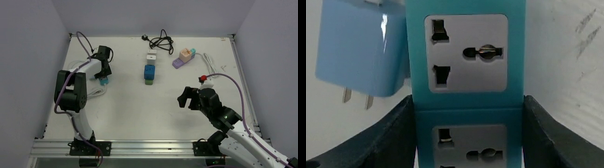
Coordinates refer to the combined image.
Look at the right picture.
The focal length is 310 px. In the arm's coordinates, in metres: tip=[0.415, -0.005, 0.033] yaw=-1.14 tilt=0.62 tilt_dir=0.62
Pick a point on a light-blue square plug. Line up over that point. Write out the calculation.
Light-blue square plug: at (360, 43)
Going straight down, the gripper lands at: (472, 99)
Offset right in the picture ≈ -0.052 m
Offset up in the picture ≈ 0.027 m
Picture right, in the arm's axes = (cos(yaw), sin(yaw)) = (cos(-1.14), sin(-1.14)) = (0.418, -0.909)
Picture up, in the arm's axes = (-sin(yaw), cos(yaw)) = (0.909, 0.418)
Move = offset right * picture right + offset up * picture up = -0.052 * (0.418, -0.909) + 0.027 * (0.909, 0.418) = (0.003, 0.059) m
New position = tip + move = (0.415, -0.005) + (0.003, 0.059) = (0.418, 0.054) m
Distance to move = sqrt(0.003^2 + 0.059^2) = 0.059 m
Lined up before the move (within 0.02 m)? 0.059 >= 0.02, so no
